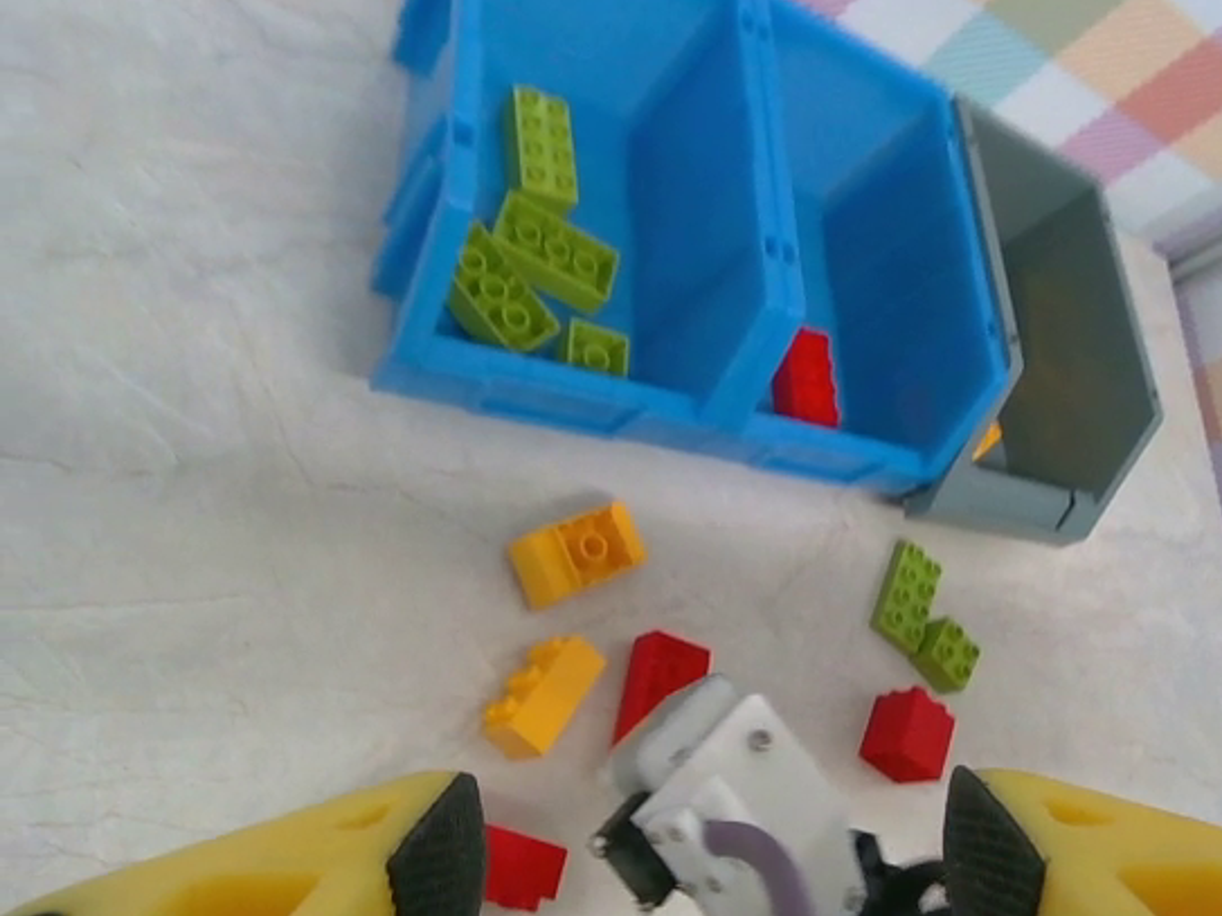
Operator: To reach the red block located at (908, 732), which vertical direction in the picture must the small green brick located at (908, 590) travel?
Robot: Down.
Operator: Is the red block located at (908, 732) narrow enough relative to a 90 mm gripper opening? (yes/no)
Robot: Yes.
